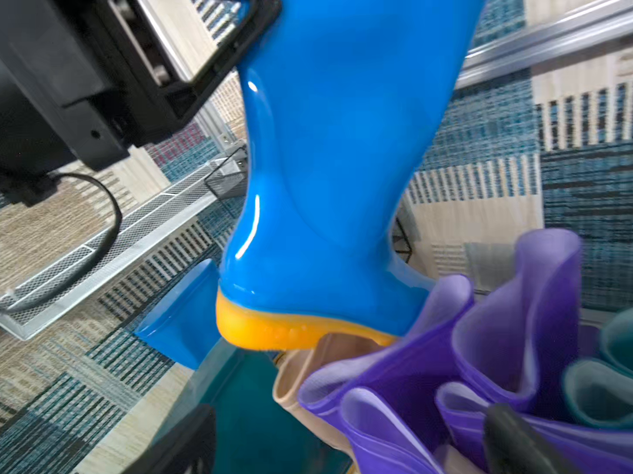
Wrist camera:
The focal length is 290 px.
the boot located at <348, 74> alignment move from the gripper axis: 0.1 inches to the left, 3.9 inches up.
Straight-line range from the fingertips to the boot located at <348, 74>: 6.1 inches.
